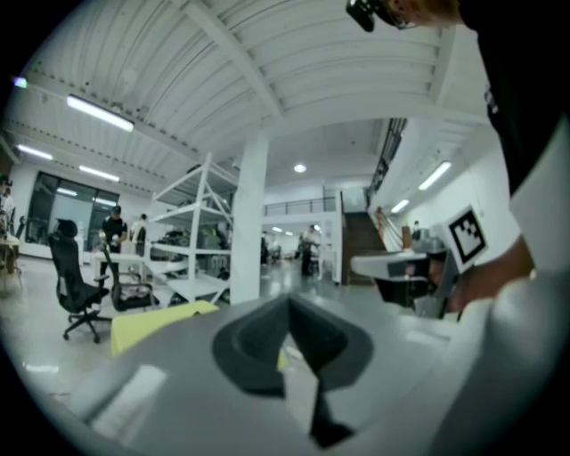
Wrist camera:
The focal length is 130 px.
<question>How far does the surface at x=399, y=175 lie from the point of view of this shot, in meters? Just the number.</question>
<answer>2.44</answer>
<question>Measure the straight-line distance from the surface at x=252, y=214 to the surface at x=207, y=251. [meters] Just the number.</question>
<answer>0.62</answer>
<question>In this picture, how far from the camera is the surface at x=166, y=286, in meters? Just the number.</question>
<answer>1.99</answer>
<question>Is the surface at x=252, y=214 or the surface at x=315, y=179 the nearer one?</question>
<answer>surface at x=252, y=214</answer>
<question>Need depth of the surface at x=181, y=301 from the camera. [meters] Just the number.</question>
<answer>1.35</answer>
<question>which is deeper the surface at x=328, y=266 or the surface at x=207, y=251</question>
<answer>surface at x=328, y=266</answer>
